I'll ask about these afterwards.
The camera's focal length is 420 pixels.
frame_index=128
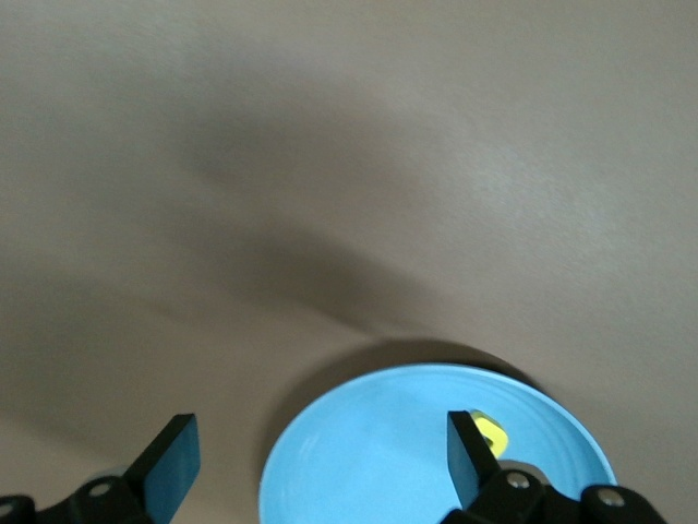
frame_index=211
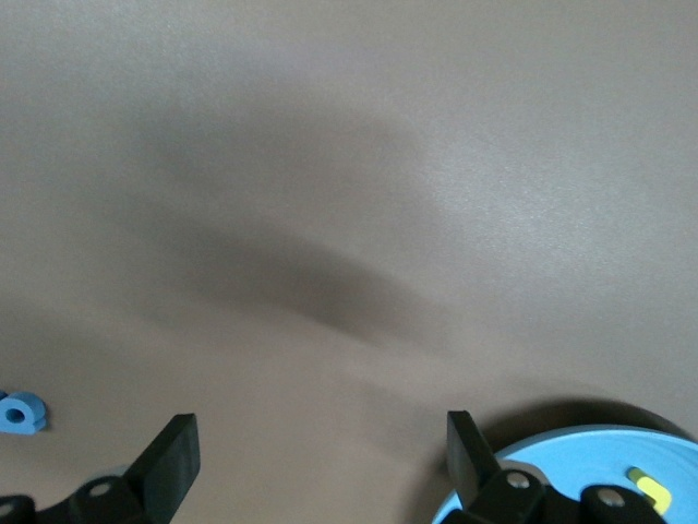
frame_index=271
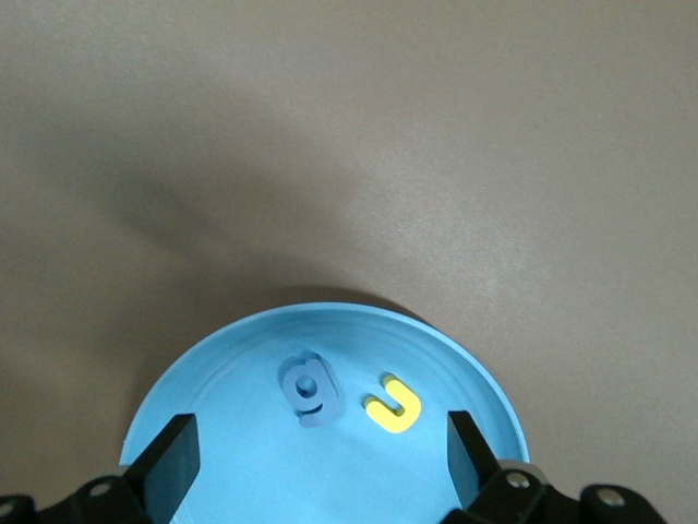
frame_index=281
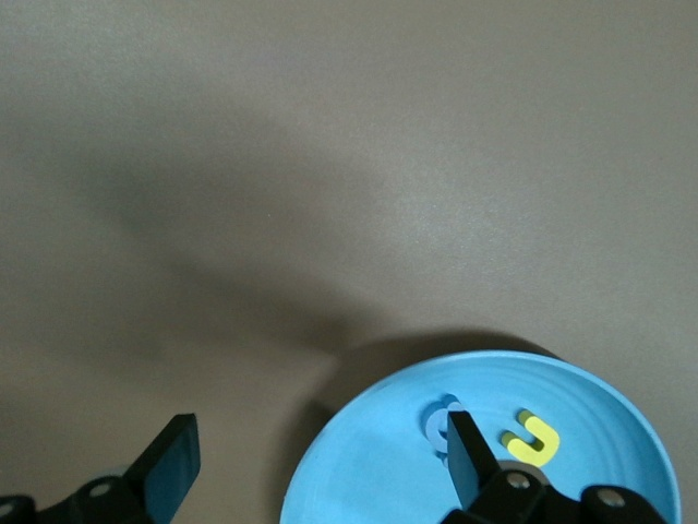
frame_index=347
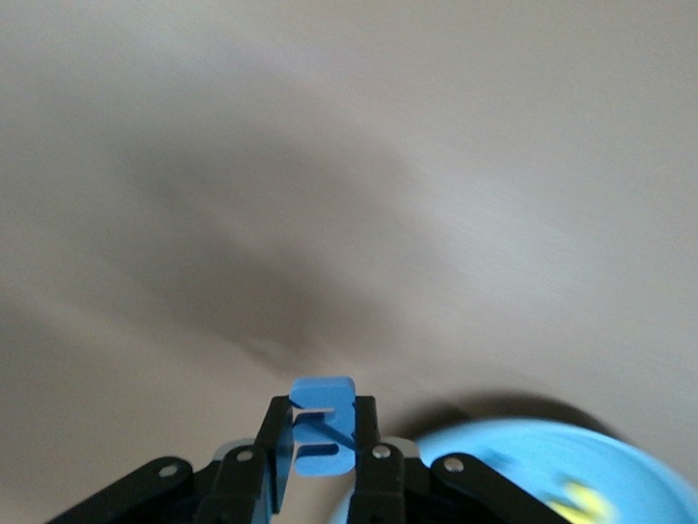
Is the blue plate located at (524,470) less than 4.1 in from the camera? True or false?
false
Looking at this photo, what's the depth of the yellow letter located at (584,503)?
8.6 in
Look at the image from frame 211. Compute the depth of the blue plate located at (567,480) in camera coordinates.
9.4 in
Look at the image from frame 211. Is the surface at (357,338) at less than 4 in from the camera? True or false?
false
